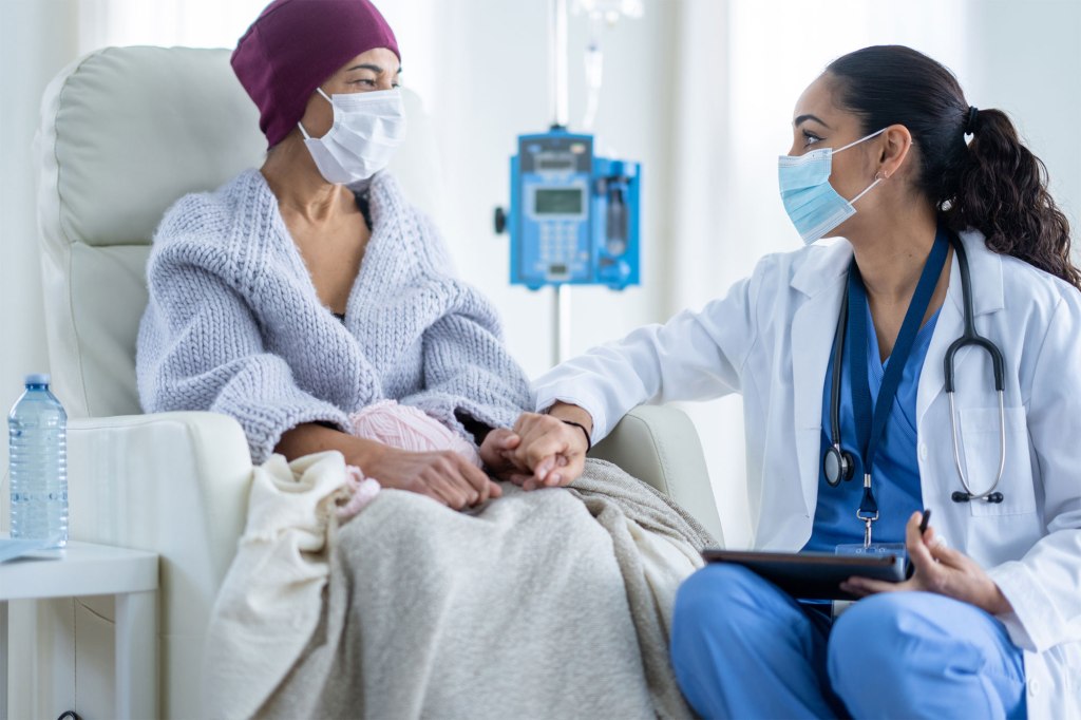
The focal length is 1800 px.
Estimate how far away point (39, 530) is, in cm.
238.3
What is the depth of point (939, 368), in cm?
239.6
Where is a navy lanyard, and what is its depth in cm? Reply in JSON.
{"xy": [893, 367], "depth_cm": 243.3}
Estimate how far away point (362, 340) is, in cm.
262.6
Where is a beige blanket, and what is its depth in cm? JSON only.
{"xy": [451, 604], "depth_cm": 207.6}
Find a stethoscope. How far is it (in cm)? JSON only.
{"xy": [970, 336], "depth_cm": 237.0}
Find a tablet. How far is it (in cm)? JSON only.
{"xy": [814, 571], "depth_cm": 211.3}
